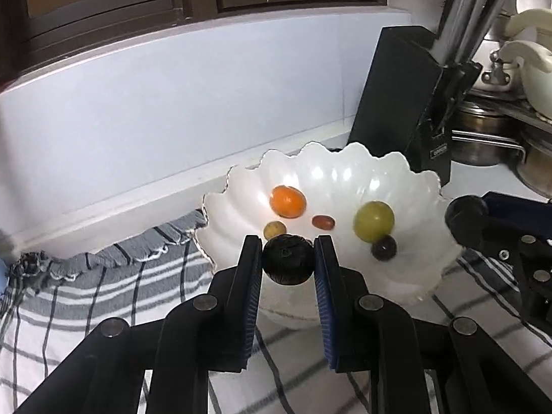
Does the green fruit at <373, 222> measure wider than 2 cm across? Yes
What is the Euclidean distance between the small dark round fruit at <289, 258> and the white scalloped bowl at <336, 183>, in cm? 32.3 cm
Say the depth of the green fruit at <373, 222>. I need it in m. 0.336 m
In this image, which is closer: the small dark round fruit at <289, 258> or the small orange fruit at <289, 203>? The small dark round fruit
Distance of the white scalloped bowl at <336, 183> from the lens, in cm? 43.2 cm
